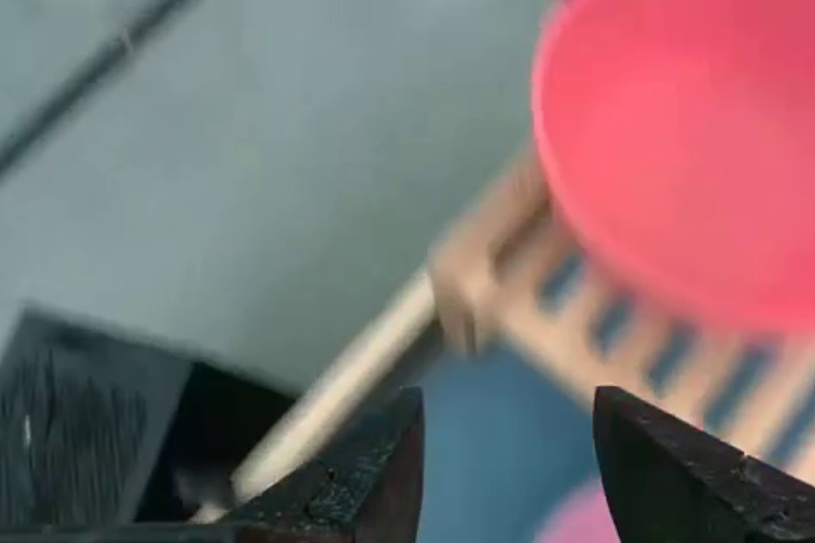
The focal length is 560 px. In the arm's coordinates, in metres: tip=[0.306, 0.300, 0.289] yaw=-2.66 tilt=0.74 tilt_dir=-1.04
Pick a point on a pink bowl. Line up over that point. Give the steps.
Pink bowl: at (765, 156)
Spot straight below the gripper: (494, 506)
Error right in the picture ≈ 0.124 m
Error up in the picture ≈ 0.138 m
Picture right, in the arm's axes = (cos(yaw), sin(yaw)) = (cos(-2.66), sin(-2.66)) = (-0.886, -0.463)
Picture up, in the arm's axes = (-sin(yaw), cos(yaw)) = (0.463, -0.886)
Move = error right · picture right + error up · picture up = 0.124 · (-0.886, -0.463) + 0.138 · (0.463, -0.886) = (-0.046, -0.180) m
New position = tip + move = (0.306, 0.300) + (-0.046, -0.180) = (0.260, 0.120) m
Length of the move = √((-0.046)² + (-0.180)²) = 0.186 m
Lined up already (within 0.02 m)? 0.186 ≥ 0.02, so no
